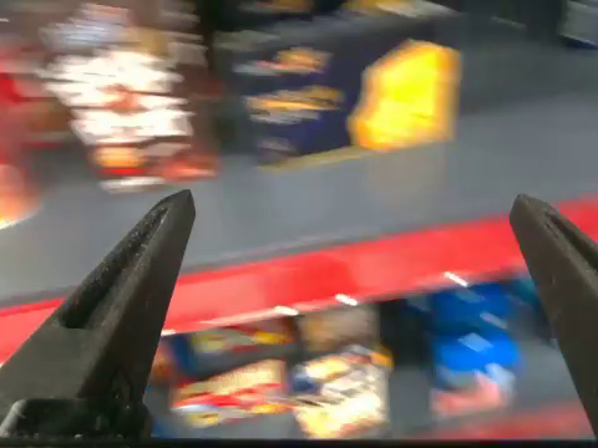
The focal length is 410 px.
The camera depth at the spot at [312, 168] is 13.3 inches.
Measured from the camera, the spot at [335, 95] is 12.2 inches away.
From the spot at [399, 25] to the spot at [459, 178] it is 4.7 inches.
